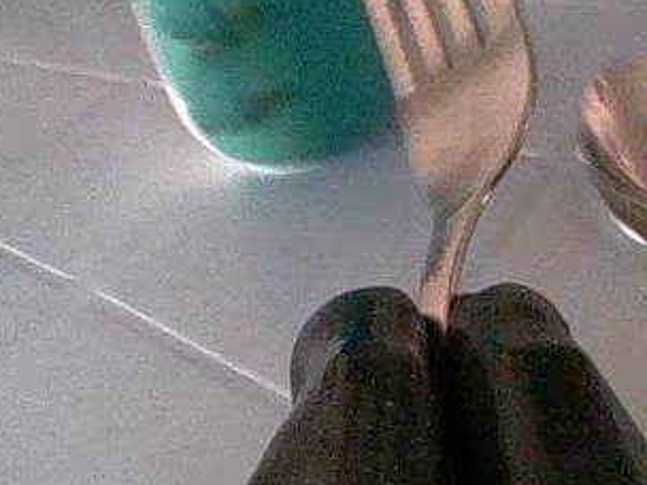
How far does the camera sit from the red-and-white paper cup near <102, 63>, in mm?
I can't find the red-and-white paper cup in this picture.
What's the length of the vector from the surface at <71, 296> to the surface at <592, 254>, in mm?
around 135 millimetres
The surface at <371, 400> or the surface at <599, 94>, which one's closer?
the surface at <371, 400>
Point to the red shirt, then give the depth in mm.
This photo doesn't show any red shirt.
